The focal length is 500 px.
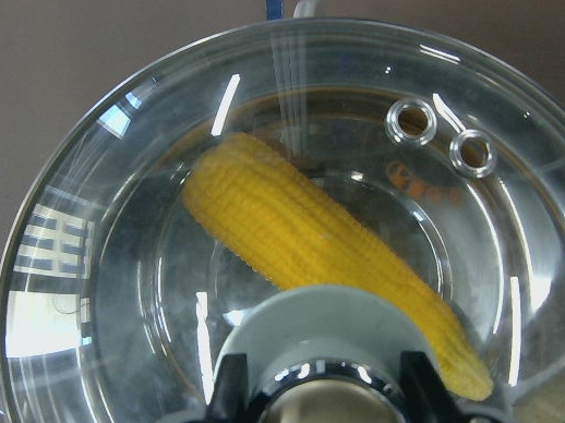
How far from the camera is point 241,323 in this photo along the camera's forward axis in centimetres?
16.3

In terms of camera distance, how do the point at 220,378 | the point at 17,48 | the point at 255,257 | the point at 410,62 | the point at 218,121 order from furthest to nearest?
the point at 17,48, the point at 255,257, the point at 218,121, the point at 410,62, the point at 220,378

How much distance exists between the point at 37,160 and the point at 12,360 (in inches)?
6.94

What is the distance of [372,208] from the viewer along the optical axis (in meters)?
0.273

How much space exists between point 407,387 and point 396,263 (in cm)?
10.2

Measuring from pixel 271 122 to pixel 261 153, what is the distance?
0.054 feet

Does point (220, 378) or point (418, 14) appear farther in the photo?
point (418, 14)

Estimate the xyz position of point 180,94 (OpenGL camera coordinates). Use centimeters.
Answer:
(-3.9, 4.5, -19.3)

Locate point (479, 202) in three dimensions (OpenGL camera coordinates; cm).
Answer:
(9.4, 0.4, -24.0)

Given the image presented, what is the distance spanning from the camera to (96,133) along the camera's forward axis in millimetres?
185

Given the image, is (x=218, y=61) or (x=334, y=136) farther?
(x=334, y=136)

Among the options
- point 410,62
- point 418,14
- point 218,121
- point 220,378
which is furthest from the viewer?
point 418,14

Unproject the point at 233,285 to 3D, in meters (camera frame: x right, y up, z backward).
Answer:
(-0.027, -0.041, -0.283)

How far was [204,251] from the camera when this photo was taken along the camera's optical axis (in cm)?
27.3

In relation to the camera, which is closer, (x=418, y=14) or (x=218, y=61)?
(x=218, y=61)

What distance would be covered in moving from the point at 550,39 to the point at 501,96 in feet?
0.493

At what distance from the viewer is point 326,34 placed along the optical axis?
186mm

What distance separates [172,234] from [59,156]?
75 mm

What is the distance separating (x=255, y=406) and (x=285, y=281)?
0.331 ft

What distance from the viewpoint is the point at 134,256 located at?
0.226 metres

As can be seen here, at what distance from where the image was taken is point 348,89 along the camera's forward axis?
0.674 ft

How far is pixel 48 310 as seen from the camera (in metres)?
0.199

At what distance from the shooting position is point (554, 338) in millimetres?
219
